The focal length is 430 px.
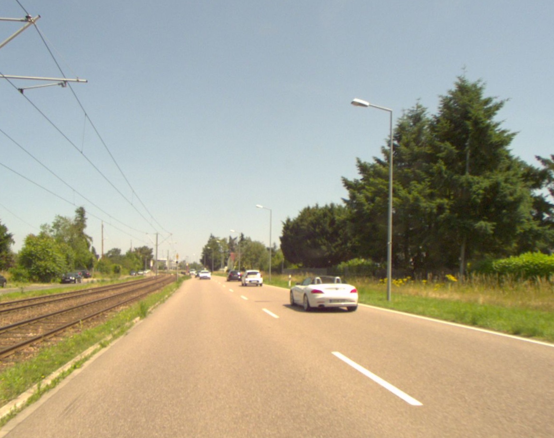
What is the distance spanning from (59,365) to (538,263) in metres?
25.4

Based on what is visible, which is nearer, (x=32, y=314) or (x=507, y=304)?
(x=32, y=314)

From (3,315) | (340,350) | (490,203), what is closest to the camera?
(340,350)

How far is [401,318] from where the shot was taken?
13.8 m

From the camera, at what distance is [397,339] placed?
9870 millimetres

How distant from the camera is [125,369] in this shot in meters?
6.79

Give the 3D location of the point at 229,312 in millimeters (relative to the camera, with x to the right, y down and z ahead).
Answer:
(-1787, 3381, 15185)

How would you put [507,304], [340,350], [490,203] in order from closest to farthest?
[340,350] → [507,304] → [490,203]

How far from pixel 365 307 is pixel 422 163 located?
24.3m

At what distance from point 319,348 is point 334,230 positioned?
52081mm

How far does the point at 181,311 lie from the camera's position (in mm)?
16426

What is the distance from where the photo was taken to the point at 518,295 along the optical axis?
55.4 ft

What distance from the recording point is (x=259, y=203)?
49.4 metres

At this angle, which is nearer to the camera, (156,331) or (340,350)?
(340,350)

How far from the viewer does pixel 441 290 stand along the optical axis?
22.7 metres

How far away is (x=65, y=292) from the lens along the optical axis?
27.2 m

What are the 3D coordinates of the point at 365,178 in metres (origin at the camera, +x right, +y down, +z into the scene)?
(7.90, -3.63, 44.36)

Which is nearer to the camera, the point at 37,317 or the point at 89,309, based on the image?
the point at 37,317

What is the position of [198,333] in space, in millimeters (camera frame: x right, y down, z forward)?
(-2071, 2977, 10767)

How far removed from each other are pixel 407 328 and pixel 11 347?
9716 mm

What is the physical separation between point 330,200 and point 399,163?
67.8ft

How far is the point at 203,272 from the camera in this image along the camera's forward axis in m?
69.1

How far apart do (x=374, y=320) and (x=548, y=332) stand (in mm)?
4131
